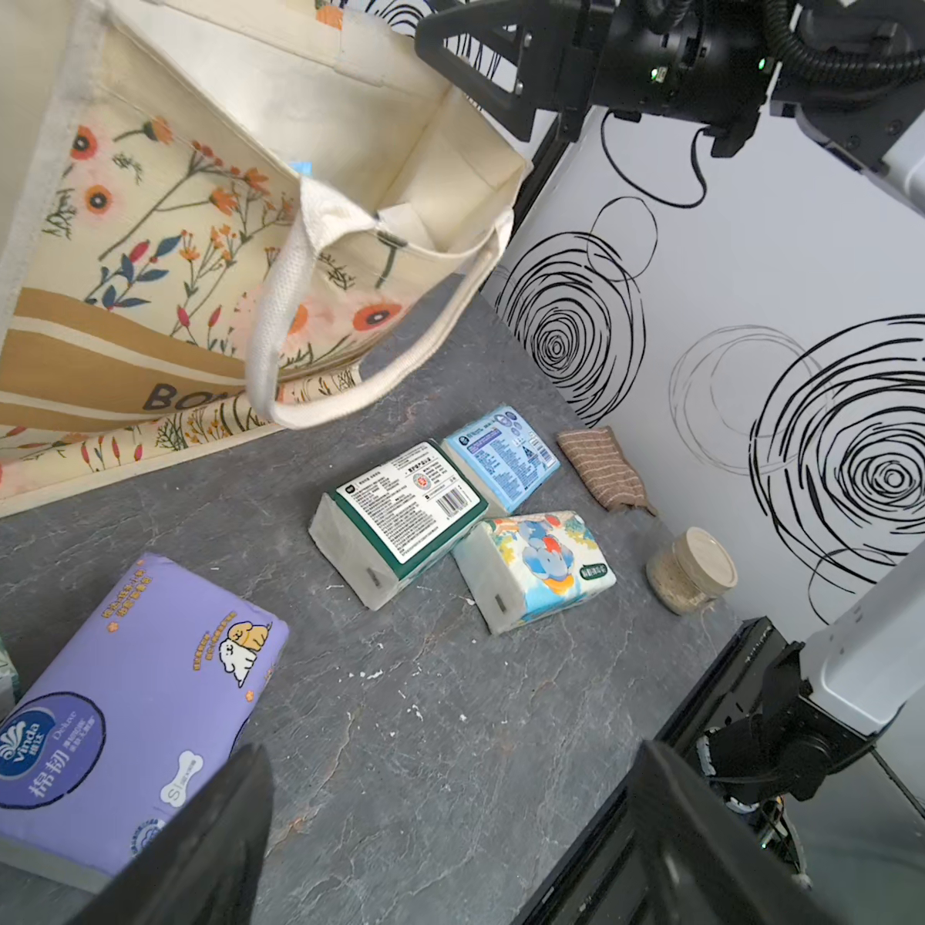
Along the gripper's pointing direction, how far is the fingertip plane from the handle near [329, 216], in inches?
Looks like 8.0 in.
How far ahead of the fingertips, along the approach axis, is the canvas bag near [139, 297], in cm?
Still 21.0 cm.
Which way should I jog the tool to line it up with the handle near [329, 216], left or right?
Should be left.
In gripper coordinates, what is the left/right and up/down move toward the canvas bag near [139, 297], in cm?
Move 16.1 cm to the left and 4.2 cm up.
